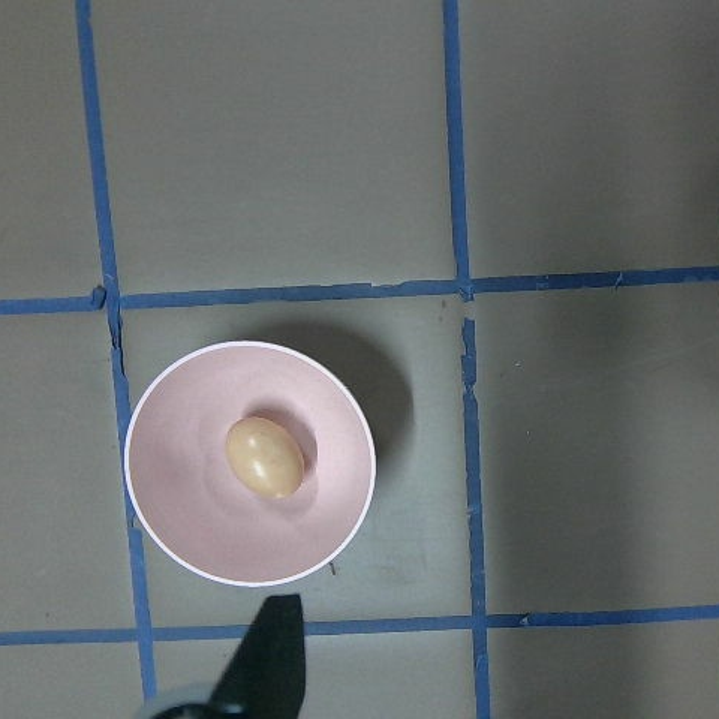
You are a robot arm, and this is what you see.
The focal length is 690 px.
Operator: How wide do my fingers need to spread to hold the egg near (264,456) (cm)?
Robot: 5.7 cm
